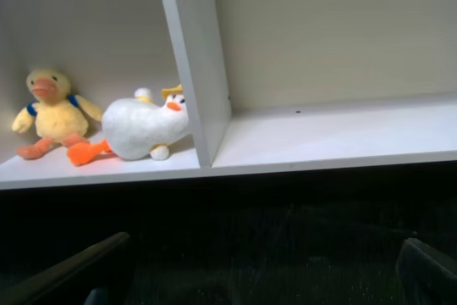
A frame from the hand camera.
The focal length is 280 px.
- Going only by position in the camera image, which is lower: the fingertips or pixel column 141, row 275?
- Pixel column 141, row 275.
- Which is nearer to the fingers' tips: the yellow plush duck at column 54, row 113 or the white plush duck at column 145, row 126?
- The white plush duck.
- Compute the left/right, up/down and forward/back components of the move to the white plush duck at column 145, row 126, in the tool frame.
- Left: 14.9 cm / down: 5.2 cm / forward: 23.0 cm.
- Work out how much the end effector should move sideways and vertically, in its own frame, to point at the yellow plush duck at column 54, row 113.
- Left: 31.6 cm / down: 6.2 cm.
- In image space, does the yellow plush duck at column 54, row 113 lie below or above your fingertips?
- Above.
